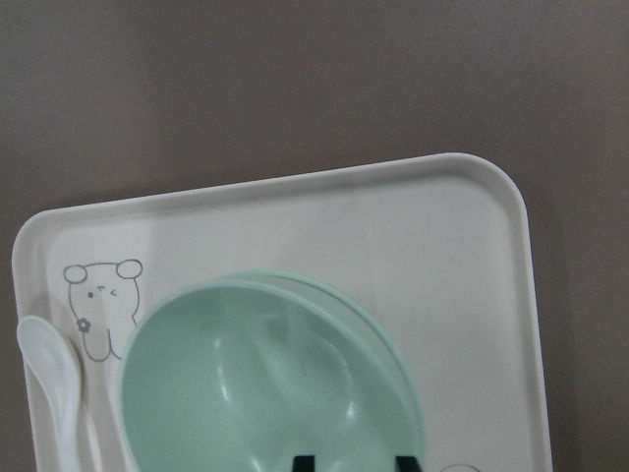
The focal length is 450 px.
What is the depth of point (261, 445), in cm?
23.7
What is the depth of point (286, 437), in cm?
23.7
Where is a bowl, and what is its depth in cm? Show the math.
Location: (257, 371)
Opposite edges: (120, 371), (407, 371)
Span in the image = 407 - 120 = 287 px
Real span ≈ 14.3 cm
Depth = focal length * real span / span in the image = 450 * 14.3 / 287 = 22.4 cm
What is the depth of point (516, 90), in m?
0.221
